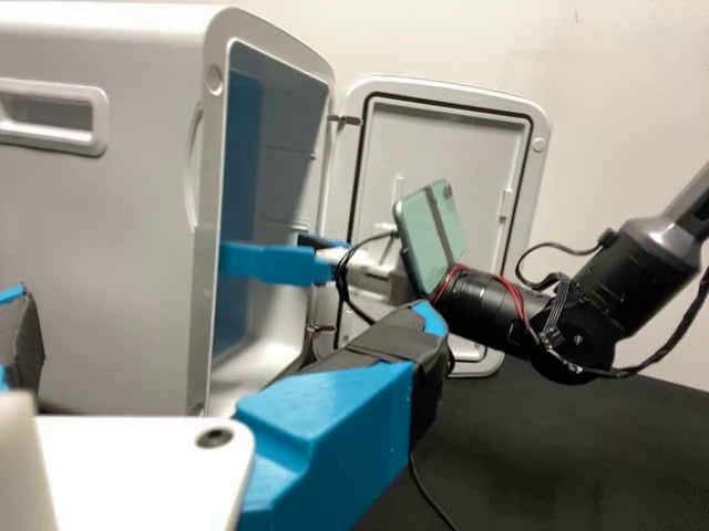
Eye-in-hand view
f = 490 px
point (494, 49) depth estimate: 75 cm
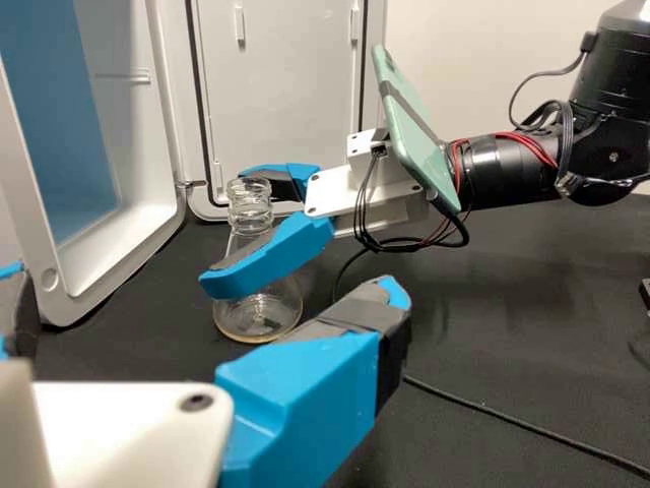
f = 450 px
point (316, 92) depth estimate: 59 cm
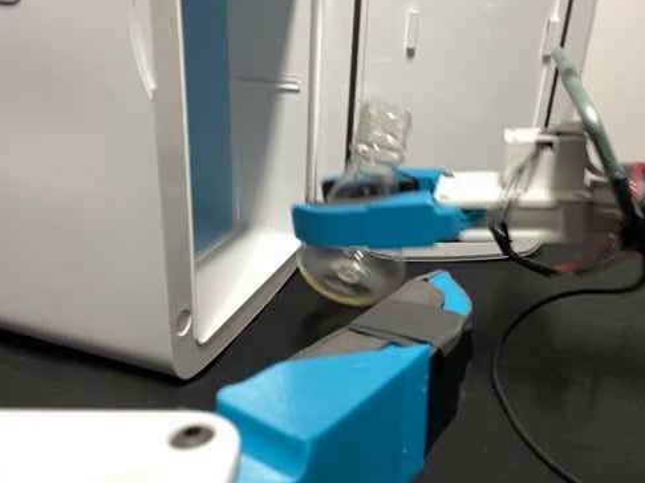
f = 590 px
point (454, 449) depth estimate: 39 cm
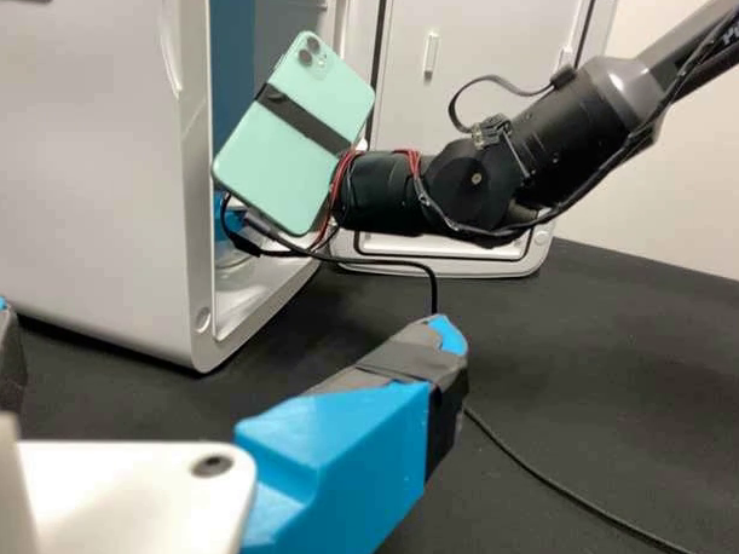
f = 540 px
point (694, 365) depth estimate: 52 cm
